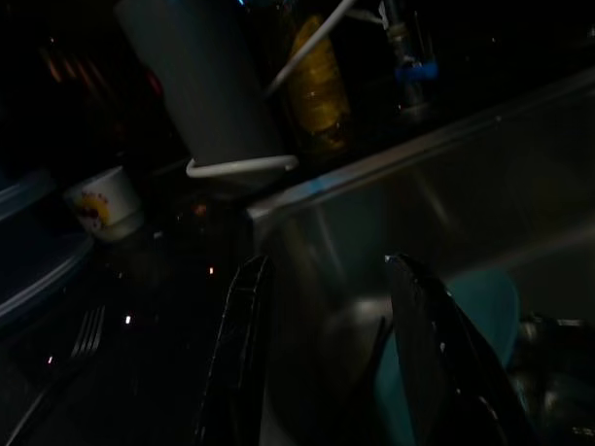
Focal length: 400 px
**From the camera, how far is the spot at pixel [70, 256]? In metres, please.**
Approx. 0.471 m.

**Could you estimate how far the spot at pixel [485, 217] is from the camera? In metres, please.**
Approx. 0.475 m.

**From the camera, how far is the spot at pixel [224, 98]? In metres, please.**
Approx. 0.440 m.

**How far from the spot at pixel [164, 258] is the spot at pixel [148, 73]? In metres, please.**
Approx. 0.214 m.

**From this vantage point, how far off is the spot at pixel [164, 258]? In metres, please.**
Approx. 0.397 m.

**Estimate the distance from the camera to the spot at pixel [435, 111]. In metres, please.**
Approx. 0.496 m.

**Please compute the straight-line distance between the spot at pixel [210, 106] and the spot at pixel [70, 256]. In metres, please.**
Approx. 0.244 m.

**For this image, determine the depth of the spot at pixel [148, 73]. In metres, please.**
Approx. 0.446 m.

